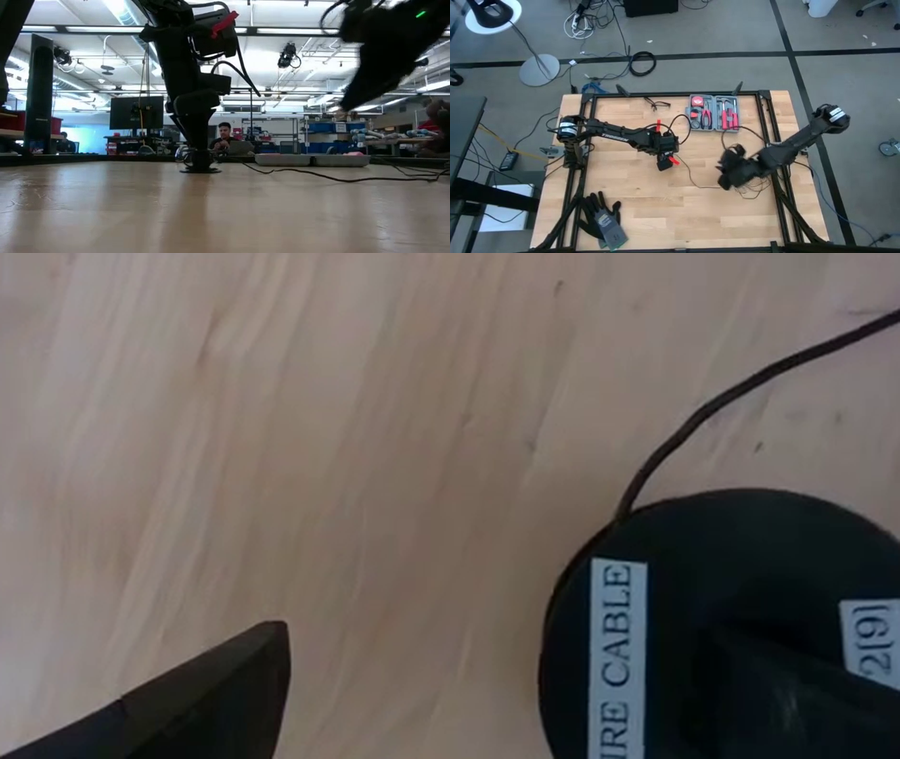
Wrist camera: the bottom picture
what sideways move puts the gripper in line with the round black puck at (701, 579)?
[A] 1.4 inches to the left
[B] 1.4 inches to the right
[B] 1.4 inches to the right
